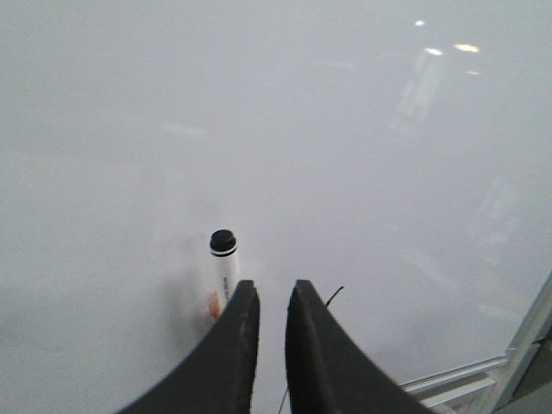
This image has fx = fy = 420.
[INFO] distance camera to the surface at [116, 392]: 269 millimeters
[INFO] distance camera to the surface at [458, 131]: 340 millimeters
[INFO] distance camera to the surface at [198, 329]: 283 millimeters
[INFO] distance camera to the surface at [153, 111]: 208 millimeters
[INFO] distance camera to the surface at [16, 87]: 176 millimeters
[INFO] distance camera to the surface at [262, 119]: 241 millimeters
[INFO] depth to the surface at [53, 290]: 220 millimeters
